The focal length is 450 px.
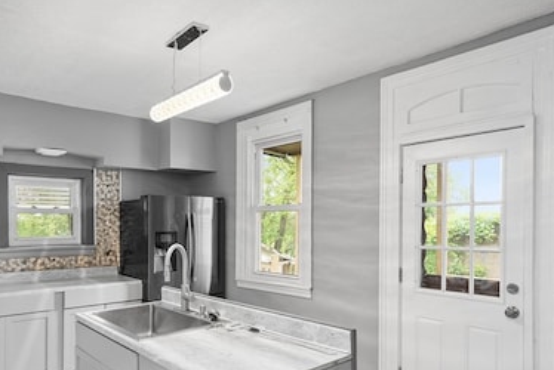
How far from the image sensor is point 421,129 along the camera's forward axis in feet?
10.3

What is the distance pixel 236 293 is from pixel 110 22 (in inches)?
115

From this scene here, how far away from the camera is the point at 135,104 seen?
4.19 metres

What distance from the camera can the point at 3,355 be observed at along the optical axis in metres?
3.37

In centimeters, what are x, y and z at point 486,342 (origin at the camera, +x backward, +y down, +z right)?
(-272, 97, 128)

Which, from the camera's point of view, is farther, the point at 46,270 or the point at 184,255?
the point at 46,270

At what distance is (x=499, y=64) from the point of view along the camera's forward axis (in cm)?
280

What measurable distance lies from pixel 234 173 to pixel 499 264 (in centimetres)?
274

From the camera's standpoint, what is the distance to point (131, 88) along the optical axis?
146 inches

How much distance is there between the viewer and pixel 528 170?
2612 millimetres

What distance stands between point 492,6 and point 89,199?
3.86 metres

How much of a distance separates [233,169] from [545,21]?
2963 millimetres

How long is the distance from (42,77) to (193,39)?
145cm

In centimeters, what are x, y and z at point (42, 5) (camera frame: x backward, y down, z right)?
(-235, -92, -121)

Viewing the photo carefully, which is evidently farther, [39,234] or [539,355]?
[39,234]

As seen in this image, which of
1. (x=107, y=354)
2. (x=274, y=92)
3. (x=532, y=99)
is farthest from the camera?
(x=274, y=92)

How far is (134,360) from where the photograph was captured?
1.93m

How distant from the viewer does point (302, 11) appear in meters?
2.50

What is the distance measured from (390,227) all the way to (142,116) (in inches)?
109

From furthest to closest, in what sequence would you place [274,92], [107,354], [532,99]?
[274,92] > [532,99] > [107,354]

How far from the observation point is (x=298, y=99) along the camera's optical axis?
4.07 metres

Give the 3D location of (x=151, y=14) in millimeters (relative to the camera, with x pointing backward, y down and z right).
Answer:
(-2470, -907, -676)

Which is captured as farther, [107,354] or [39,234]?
[39,234]
